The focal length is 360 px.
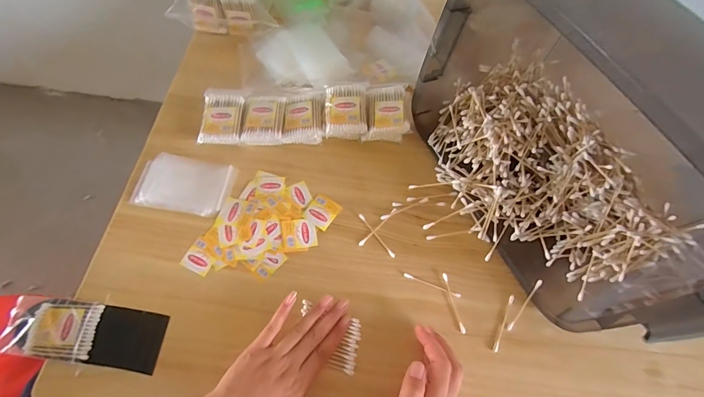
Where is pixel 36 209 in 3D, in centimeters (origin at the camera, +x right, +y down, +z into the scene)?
(-87.5, 3.0, 99.7)

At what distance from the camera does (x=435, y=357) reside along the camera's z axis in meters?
0.36

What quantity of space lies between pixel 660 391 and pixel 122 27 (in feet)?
5.33

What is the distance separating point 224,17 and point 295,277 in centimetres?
44.3

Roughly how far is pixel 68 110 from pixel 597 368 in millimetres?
1463

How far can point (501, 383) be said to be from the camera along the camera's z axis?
0.41 metres

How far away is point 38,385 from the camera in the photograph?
39.6 cm

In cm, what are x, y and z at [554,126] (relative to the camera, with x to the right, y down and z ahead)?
(27.5, -9.7, 49.1)

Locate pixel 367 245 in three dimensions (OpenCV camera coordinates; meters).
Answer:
(0.020, 0.062, 0.471)

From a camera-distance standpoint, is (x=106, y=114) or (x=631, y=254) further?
(x=106, y=114)

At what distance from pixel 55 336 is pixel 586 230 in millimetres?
639

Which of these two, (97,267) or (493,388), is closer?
(493,388)

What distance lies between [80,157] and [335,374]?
1095 mm

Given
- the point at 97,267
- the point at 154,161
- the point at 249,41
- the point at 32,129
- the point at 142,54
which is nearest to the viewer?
the point at 97,267

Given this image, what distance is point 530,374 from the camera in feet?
1.35

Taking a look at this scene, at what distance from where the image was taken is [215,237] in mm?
469

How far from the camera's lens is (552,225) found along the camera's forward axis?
1.551 feet

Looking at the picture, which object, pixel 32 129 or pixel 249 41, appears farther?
pixel 32 129

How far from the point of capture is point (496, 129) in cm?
47.8

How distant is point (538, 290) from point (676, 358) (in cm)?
17.6

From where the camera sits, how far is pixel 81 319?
1.384ft

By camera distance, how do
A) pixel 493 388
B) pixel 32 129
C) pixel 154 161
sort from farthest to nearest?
1. pixel 32 129
2. pixel 154 161
3. pixel 493 388

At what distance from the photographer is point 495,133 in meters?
0.48
